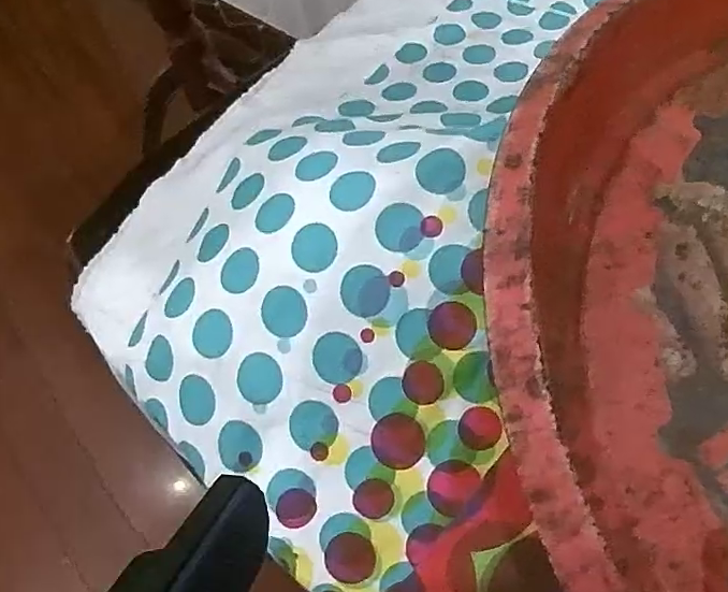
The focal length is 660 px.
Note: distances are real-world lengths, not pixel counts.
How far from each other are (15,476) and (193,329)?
773mm

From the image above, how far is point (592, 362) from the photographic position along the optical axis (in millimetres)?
158

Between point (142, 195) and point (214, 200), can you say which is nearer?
point (214, 200)

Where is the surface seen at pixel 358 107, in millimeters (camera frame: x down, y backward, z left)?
(-126, -436, 7)

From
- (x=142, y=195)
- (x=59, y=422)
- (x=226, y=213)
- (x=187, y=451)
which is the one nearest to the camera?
(x=187, y=451)

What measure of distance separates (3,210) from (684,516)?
4.554ft

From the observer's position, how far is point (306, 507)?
0.998 feet

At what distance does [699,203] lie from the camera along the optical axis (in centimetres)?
17.7

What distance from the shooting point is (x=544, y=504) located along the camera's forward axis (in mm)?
107

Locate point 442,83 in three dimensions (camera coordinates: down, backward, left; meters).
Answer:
(-0.148, -0.443, -0.051)

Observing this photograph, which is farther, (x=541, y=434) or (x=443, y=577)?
(x=443, y=577)

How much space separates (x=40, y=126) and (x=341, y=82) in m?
1.165

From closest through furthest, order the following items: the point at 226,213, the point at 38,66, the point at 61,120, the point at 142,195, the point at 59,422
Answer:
the point at 226,213
the point at 142,195
the point at 59,422
the point at 61,120
the point at 38,66

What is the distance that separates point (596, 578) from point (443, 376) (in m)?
0.212

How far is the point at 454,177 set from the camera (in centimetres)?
32.4

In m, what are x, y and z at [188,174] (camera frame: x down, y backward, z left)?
(-0.078, -0.424, 0.119)

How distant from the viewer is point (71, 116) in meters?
1.324

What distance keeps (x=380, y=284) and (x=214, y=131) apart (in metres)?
0.206

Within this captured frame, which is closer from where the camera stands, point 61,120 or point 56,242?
point 56,242

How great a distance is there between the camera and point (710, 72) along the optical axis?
0.206 m

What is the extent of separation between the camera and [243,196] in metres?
0.371

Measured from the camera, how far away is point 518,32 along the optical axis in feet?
1.493

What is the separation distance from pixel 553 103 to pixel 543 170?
0.018m
